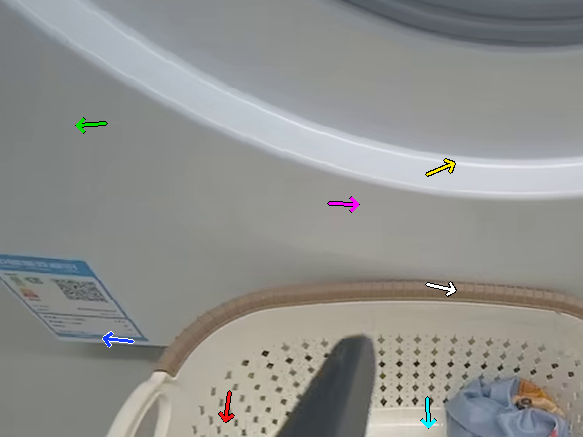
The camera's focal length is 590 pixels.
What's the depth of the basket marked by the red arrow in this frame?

38.5cm

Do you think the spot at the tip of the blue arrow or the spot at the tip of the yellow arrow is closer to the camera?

the spot at the tip of the yellow arrow

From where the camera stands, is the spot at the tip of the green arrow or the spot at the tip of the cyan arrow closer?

the spot at the tip of the green arrow

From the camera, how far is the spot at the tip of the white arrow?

34.6cm

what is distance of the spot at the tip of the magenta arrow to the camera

31.4cm

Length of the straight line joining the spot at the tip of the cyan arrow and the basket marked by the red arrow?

14.4cm

